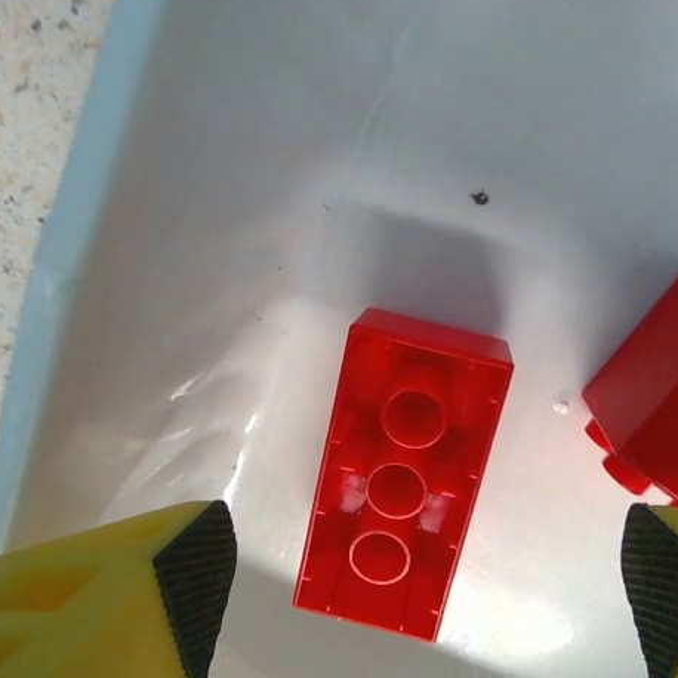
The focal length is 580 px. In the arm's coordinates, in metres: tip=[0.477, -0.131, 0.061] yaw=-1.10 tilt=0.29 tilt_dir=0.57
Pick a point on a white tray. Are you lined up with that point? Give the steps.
White tray: pixel (243, 116)
Where the gripper would land: (432, 474)
Error right in the image ≈ -0.042 m
Error up in the image ≈ 0.072 m
Image right, in the arm's axes = (cos(yaw), sin(yaw)) = (cos(-1.10), sin(-1.10)) = (0.454, -0.891)
Image up, in the arm's axes = (-sin(yaw), cos(yaw)) = (0.891, 0.454)
Move = error right × image right + error up × image up = -0.042 × (0.454, -0.891) + 0.072 × (0.891, 0.454) = (0.045, 0.070) m
Goal = tip + move = (0.477, -0.131) + (0.045, 0.070) = (0.522, -0.061) m
Distance to move = √(0.045² + 0.070²) = 0.083 m
Lined up (within 0.02 m)? 0.083 ≥ 0.02, so no
